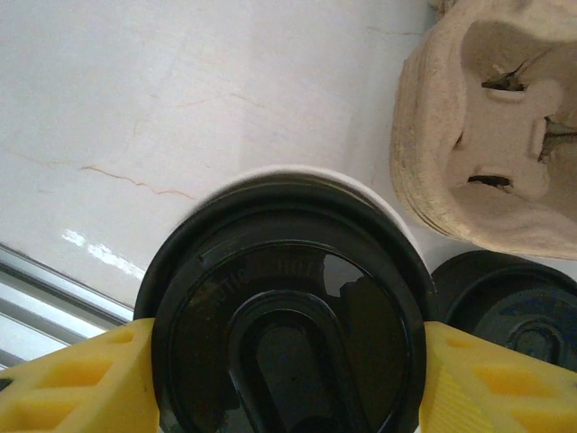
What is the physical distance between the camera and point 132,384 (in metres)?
0.073

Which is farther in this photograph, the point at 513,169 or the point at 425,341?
the point at 513,169

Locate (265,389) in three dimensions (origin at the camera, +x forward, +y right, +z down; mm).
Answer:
(81, -5, 40)

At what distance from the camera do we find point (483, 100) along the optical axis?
0.171 metres

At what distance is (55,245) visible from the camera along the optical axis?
21.3 centimetres

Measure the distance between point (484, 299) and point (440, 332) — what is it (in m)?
0.113

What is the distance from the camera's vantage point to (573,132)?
0.538ft

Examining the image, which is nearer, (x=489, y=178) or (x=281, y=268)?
(x=281, y=268)

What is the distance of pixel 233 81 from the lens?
0.210m

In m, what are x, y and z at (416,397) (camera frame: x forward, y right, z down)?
(0.085, 0.031, 0.044)

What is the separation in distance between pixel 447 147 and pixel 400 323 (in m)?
0.081

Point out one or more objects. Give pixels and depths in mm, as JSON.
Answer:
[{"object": "black lid", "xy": [284, 317], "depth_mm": 82}]

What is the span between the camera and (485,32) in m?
0.145

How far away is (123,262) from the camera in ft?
0.705

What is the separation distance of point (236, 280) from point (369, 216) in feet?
0.128

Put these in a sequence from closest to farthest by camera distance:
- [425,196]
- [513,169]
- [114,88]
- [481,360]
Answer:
[481,360] → [425,196] → [513,169] → [114,88]

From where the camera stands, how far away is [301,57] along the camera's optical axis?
210 mm

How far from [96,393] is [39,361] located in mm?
19
